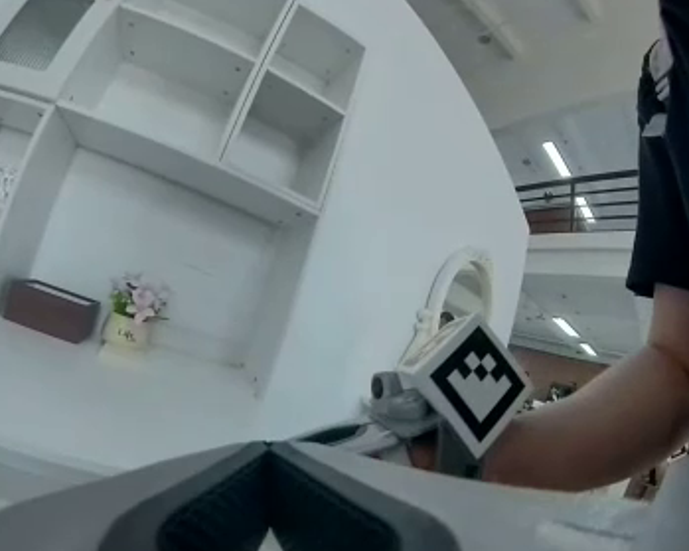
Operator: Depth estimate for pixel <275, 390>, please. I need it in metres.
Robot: 0.949
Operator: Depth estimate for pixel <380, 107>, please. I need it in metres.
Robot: 1.215
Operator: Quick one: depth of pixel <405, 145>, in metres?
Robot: 1.301
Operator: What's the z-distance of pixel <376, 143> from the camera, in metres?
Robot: 1.193
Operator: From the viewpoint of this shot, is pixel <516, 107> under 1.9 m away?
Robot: no
